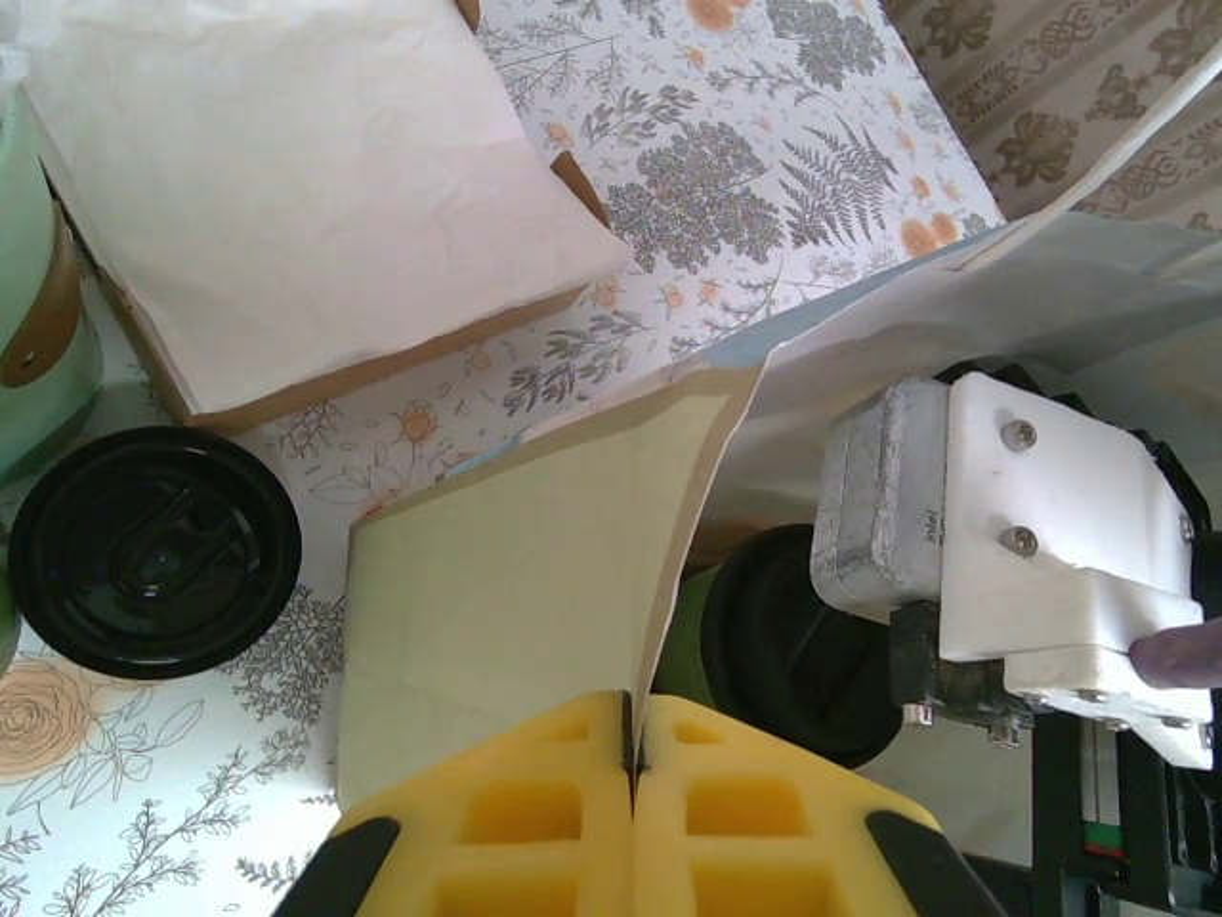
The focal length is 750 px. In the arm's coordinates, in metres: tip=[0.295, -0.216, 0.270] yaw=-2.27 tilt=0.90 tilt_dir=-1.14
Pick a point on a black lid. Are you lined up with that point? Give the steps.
Black lid: at (155, 545)
Where the gripper would land, going straight down: (350, 726)
Error right in the picture ≈ -0.075 m
Error up in the picture ≈ 0.065 m
Picture right, in the arm's axes = (cos(yaw), sin(yaw)) = (cos(-2.27), sin(-2.27)) = (-0.644, -0.765)
Picture up, in the arm's axes = (-sin(yaw), cos(yaw)) = (0.765, -0.644)
Move = error right × picture right + error up × picture up = -0.075 × (-0.644, -0.765) + 0.065 × (0.765, -0.644) = (0.098, 0.016) m
New position = tip + move = (0.295, -0.216) + (0.098, 0.016) = (0.393, -0.200) m
Length of the move = √(0.098² + 0.016²) = 0.099 m
Lined up (within 0.02 m)? 0.099 ≥ 0.02, so no
